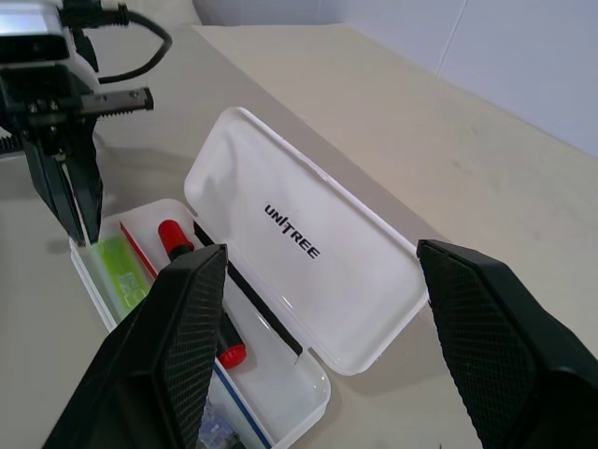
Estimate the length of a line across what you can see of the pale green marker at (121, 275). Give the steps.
True span ≈ 2.6 cm
Endpoints: (104, 283), (141, 267)
Span in the image = sqrt((141 - 104)^2 + (283 - 267)^2) = 40 px
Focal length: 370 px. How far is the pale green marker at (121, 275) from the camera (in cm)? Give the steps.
Distance = focal length * true span / span in the image = 370 * 2.6 / 40 = 24.1 cm
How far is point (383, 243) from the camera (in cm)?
21.5
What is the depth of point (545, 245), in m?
0.38
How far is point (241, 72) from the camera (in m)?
0.54
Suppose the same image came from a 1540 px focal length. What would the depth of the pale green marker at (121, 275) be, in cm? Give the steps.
Distance = focal length * true span / span in the image = 1540 * 2.6 / 40 = 100.1 cm
